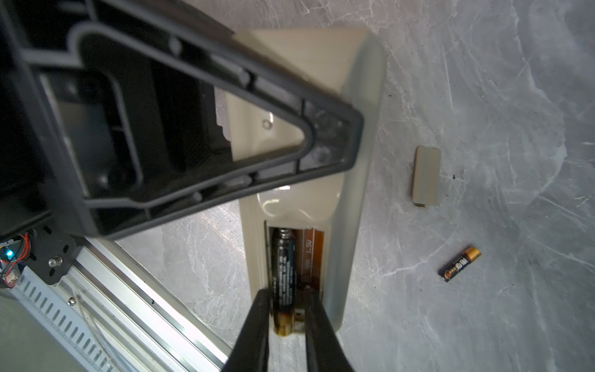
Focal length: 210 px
### How do I reposition the tool tip sideways and up or down so it's aimed at the remote control located at [321, 199]?
0.5 inches to the right; 2.0 inches up

### Along the viewing direction, how far away is the remote control located at [321, 199]?
approx. 2.8 inches

